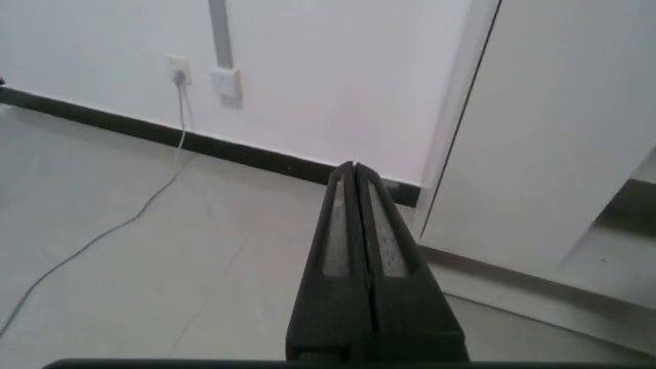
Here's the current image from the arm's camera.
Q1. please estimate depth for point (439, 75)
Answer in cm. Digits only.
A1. 76.7

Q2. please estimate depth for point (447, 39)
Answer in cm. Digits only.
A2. 72.1

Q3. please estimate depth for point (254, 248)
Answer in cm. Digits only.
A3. 86.1

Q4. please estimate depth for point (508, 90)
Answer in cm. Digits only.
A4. 47.8

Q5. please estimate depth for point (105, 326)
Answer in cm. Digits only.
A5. 71.9

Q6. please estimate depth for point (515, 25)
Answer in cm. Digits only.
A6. 43.0

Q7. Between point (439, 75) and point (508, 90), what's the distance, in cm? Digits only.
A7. 31.3

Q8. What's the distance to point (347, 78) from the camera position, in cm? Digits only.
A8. 84.0

